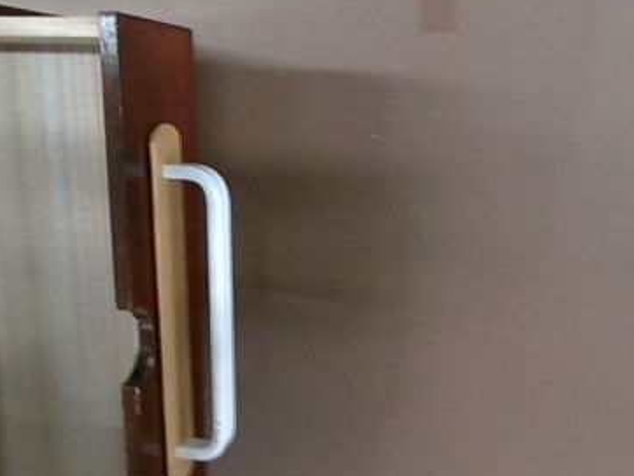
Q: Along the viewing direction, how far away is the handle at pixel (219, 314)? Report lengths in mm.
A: Estimated at 370 millimetres.
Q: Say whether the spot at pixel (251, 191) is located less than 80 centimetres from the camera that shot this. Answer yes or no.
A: yes
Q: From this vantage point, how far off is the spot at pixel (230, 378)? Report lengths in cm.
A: Maybe 38.3 centimetres.
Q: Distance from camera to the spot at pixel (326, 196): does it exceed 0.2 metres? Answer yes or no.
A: yes
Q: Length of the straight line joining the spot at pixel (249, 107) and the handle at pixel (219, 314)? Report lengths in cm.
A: Approximately 18.2 centimetres.
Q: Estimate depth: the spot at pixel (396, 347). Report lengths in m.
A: Depth: 0.500 metres.
